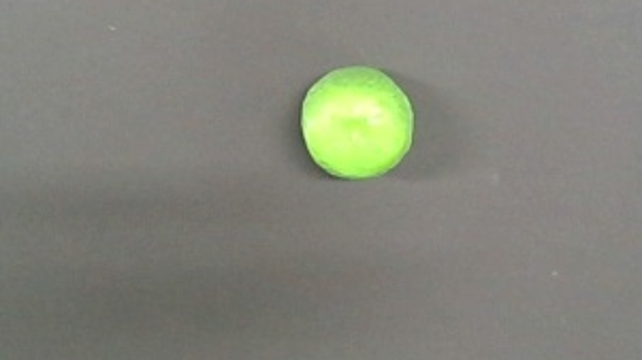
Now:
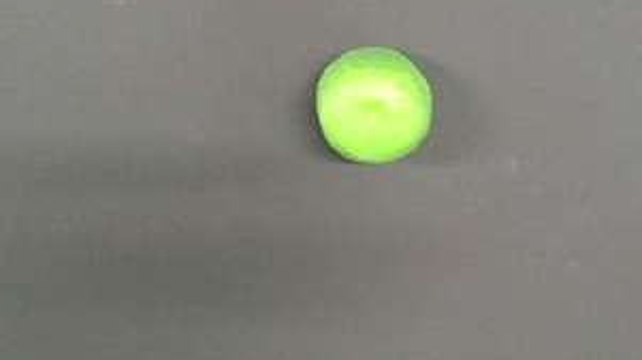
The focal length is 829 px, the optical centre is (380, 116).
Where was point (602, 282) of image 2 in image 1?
[585, 291]
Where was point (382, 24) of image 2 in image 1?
[365, 44]
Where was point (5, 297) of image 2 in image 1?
[3, 317]
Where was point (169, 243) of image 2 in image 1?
[162, 261]
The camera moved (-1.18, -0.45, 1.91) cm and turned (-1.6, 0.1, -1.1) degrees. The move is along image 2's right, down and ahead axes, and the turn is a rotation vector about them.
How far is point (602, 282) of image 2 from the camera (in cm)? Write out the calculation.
In image 1: (585, 291)
Lens distortion: small
Corrected for the turn = (585, 291) rotated by (1.6, -0.1, 1.1) degrees = (579, 271)
Shift in x = 579 - 602 = -23 px
Pixels from centre = 579 - 380 = 199 px
Depth = (focal length * move right - pixels from centre * move ahead) / shift = (829 * (-1.18) - 199 * 1.91) / (-23) = (-978.22 - 380.09) / (-23) = -1358.31 / (-23) = 59.1 cm
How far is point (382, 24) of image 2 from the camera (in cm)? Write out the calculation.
In image 1: (365, 44)
Lens distortion: small
Corrected for the turn = (365, 44) rotated by (1.6, -0.1, 1.1) degrees = (365, 20)
Shift in x = 365 - 382 = -17 px
Pixels from centre = 365 - 380 = -15 px
Depth = (focal length * move right - pixels from centre * move ahead) / shift = (829 * (-1.18) - (-15) * 1.91) / (-17) = (-978.22 - (-28.65)) / (-17) = -949.57 / (-17) = 55.9 cm
